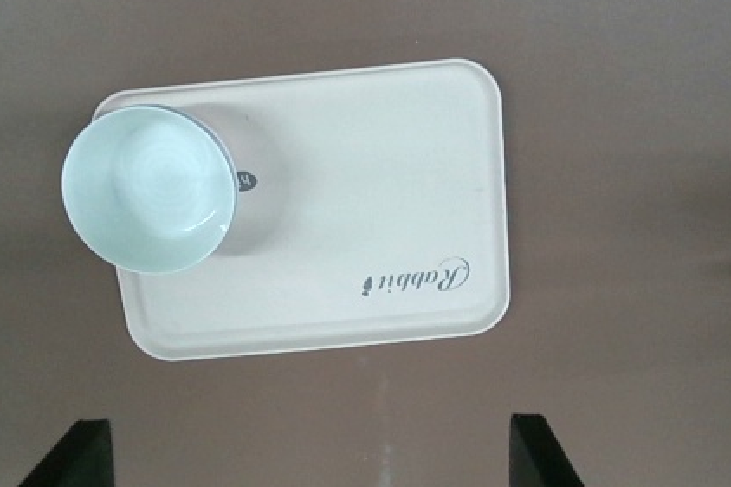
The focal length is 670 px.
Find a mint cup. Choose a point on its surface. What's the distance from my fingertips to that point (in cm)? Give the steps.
Where the fingertips would meet: at (314, 429), depth ≈ 16.4 cm
Mint cup: at (149, 177), depth ≈ 49.5 cm
Forward = object depth − fingertip depth = 49.5 − 16.4 = 33.1 cm
Right of the fingertips ≈ -14.2 cm
Down from the fingertips ≈ -6.1 cm
Distance = √(forward² + right² + down²) = √(33.1² + (-14.2)² + (-6.1)²) = 36.5 cm
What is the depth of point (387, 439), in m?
0.572
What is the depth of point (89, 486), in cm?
13.7
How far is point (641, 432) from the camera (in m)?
0.570
